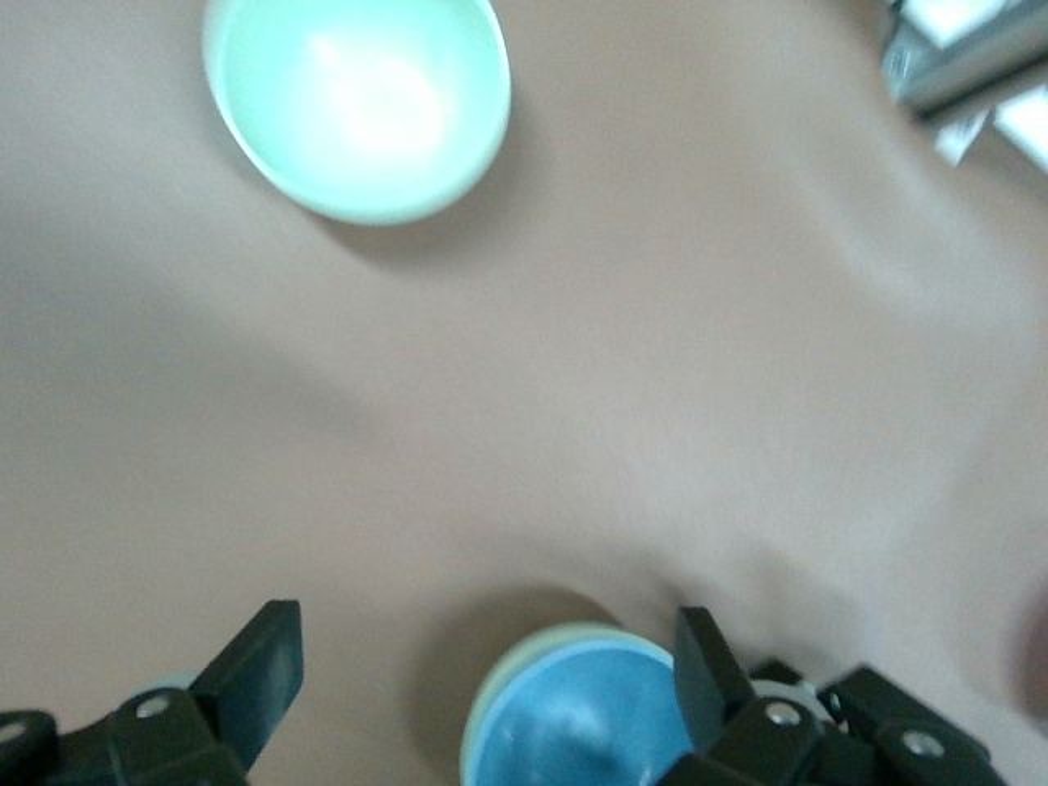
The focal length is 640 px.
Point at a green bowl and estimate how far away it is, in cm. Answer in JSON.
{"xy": [369, 105], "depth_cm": 34.0}
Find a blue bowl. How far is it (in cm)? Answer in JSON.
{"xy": [577, 708], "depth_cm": 36.4}
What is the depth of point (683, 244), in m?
0.380
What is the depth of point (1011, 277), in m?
0.415
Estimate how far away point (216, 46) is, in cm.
28.3
